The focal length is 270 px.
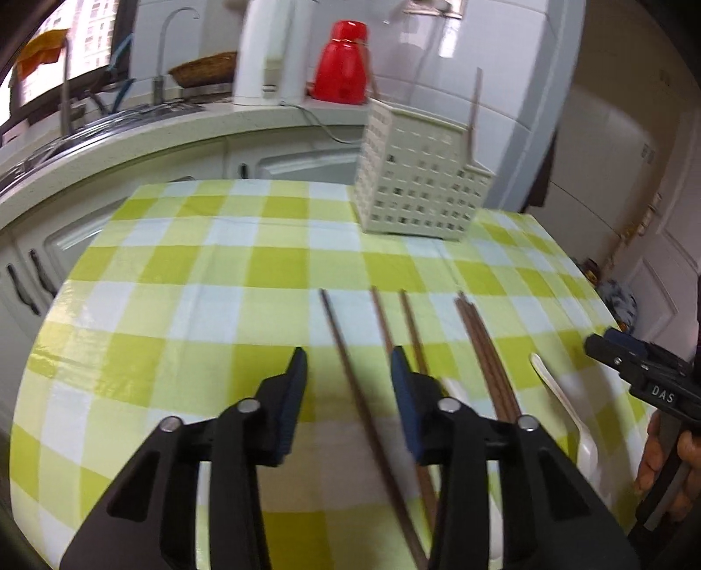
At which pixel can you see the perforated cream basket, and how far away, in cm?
[421, 184], 26.7 cm

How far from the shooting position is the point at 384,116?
22.3cm

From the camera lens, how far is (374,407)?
0.165m

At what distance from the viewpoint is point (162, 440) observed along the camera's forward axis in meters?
0.056

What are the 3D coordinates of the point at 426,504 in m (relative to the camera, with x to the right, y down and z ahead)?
(0.047, 0.130, 0.120)

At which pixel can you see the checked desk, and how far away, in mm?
(184, 281), 209 mm

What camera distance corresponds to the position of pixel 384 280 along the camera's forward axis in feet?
0.834

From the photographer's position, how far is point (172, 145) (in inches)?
11.96

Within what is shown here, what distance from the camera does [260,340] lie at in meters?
0.185

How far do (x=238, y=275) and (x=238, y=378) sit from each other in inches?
3.92

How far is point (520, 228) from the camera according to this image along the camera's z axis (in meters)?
0.440

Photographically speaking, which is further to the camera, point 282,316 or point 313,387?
point 282,316

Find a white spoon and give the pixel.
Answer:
(586,452)

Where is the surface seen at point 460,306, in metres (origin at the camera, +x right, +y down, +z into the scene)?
(0.108, 0.017, 0.247)

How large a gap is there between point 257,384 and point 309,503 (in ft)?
0.271

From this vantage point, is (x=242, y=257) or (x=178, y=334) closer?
(x=178, y=334)

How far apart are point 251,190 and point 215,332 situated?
23.5 cm

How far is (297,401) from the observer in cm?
9.3

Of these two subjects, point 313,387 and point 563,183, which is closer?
point 313,387

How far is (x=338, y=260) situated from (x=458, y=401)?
0.664 ft
